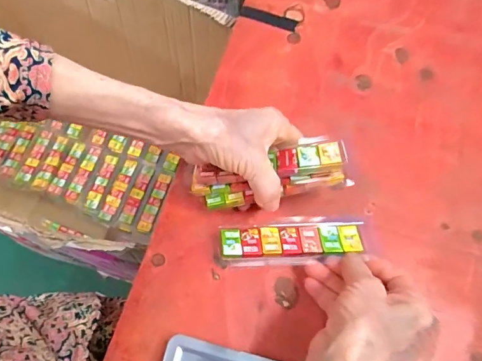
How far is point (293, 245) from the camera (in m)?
0.311
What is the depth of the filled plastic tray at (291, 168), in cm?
32.2
